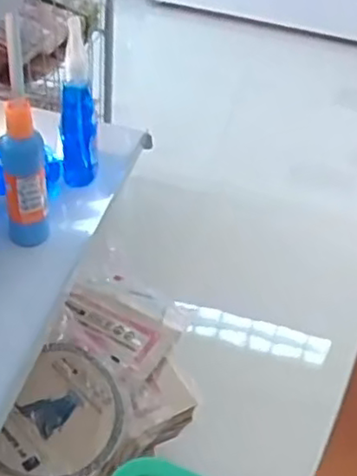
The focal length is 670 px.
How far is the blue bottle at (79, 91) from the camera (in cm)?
91.2
